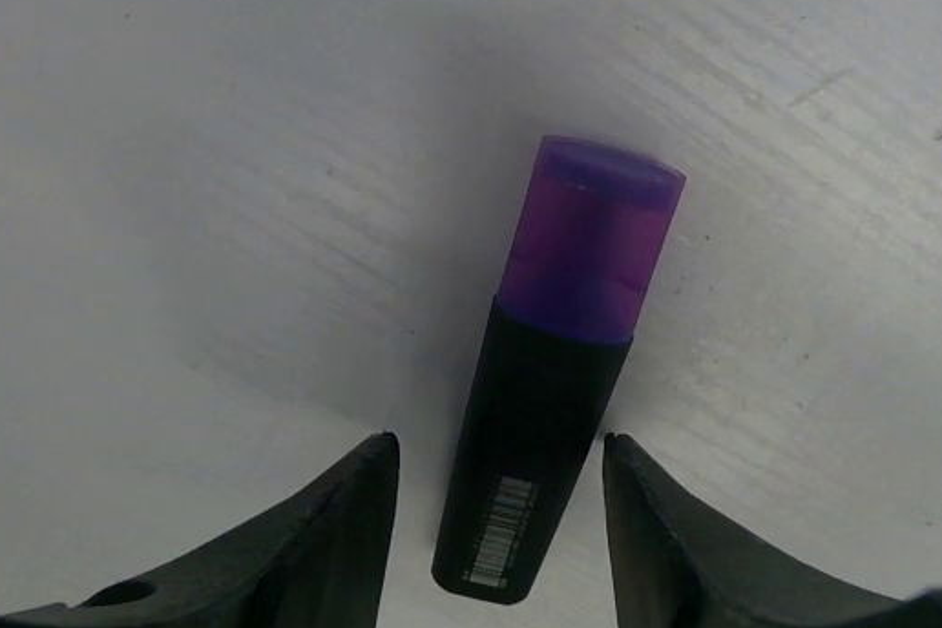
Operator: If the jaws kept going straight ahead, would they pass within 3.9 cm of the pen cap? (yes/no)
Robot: no
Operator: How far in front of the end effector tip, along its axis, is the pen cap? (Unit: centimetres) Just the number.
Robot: 1.6
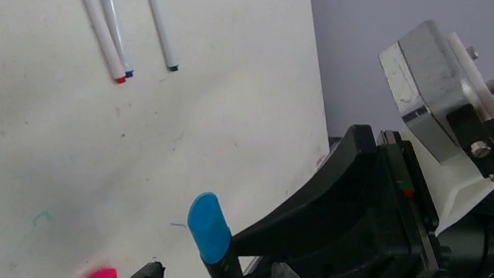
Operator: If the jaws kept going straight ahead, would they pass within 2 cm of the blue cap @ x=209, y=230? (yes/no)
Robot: no
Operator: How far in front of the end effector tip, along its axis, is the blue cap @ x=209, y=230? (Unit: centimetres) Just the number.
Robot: 4.2
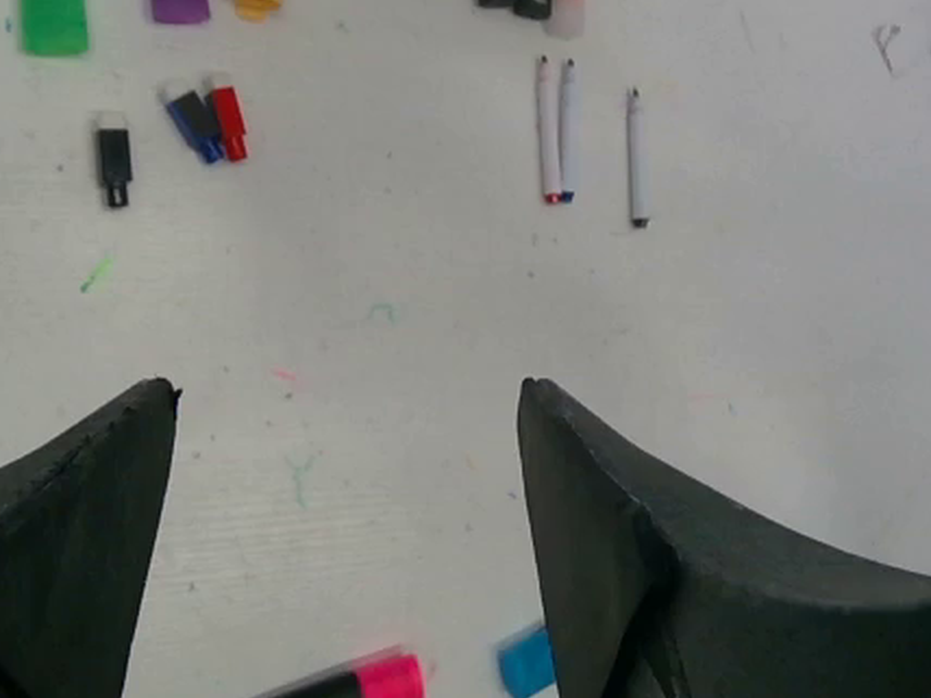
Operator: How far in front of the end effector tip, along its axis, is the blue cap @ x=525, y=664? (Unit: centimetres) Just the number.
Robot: 4.9
